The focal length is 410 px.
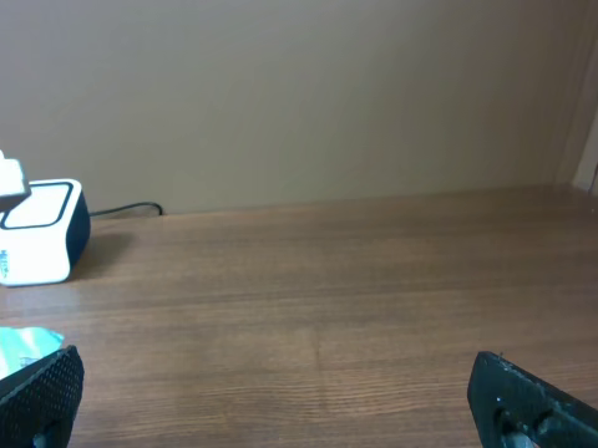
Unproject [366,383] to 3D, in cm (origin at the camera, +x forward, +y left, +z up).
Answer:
(32.1, -5.3, -12.6)

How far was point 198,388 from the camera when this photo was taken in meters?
0.317

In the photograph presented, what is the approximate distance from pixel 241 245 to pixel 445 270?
0.814 feet

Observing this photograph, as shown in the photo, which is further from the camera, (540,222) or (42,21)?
(540,222)

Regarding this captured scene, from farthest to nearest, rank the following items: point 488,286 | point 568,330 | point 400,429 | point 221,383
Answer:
point 488,286 → point 568,330 → point 221,383 → point 400,429

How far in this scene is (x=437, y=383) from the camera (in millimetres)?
322

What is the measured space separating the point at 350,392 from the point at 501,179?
513 millimetres

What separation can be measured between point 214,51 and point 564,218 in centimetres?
53.2

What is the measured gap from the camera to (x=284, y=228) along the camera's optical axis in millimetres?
569

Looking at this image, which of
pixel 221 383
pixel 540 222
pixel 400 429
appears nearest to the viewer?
pixel 400 429

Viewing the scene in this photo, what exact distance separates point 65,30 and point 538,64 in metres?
0.657

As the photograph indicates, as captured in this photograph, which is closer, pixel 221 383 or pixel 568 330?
pixel 221 383

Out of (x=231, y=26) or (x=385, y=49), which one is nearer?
(x=231, y=26)

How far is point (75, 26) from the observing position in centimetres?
49.2

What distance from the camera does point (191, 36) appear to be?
0.518 m

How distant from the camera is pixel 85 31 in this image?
0.495 meters

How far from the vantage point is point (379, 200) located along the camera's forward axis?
0.644 meters

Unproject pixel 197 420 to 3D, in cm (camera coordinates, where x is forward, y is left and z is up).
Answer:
(29.1, 7.4, -14.4)

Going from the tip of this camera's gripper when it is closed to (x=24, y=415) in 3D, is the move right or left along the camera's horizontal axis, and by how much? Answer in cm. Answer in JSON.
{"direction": "left", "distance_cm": 4.5}

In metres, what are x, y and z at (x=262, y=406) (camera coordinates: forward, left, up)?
(0.302, 0.028, -0.137)

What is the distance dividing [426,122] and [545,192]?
0.761ft

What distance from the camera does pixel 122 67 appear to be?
52.2 cm

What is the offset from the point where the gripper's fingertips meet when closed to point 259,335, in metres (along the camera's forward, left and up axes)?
(0.277, 0.031, -0.068)

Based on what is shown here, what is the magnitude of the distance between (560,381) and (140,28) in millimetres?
581

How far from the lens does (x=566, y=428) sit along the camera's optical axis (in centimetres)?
6.7

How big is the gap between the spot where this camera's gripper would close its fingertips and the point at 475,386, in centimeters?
4.6

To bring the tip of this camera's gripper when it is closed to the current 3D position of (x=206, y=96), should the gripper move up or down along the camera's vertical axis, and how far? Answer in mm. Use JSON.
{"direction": "up", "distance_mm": 212}
